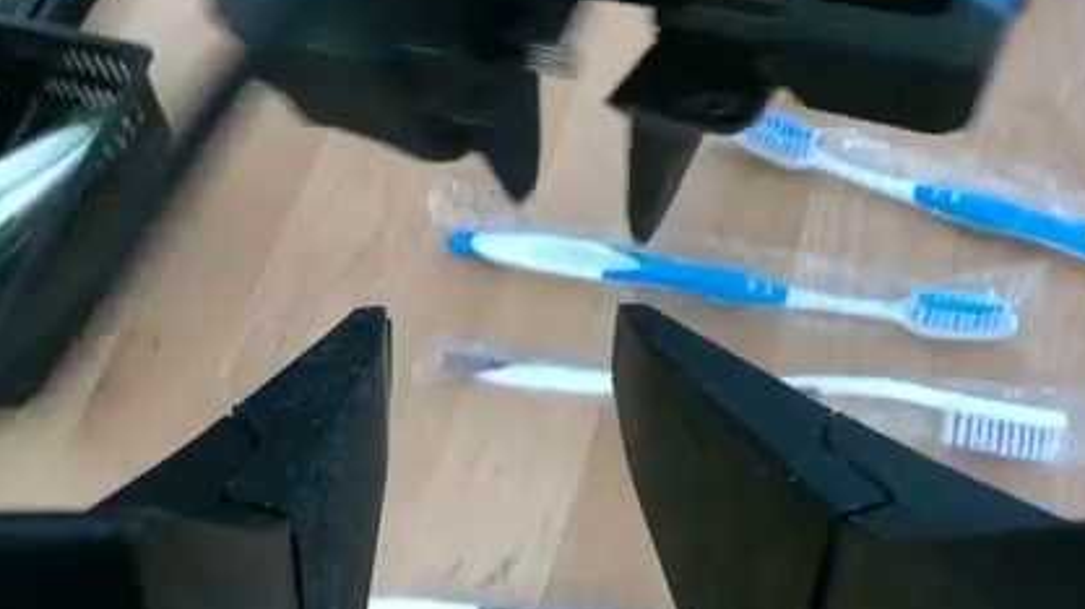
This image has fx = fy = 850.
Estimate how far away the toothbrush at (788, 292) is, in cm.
27.5
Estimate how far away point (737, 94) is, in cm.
16.5
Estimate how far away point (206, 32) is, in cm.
40.1
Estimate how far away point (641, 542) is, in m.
0.26
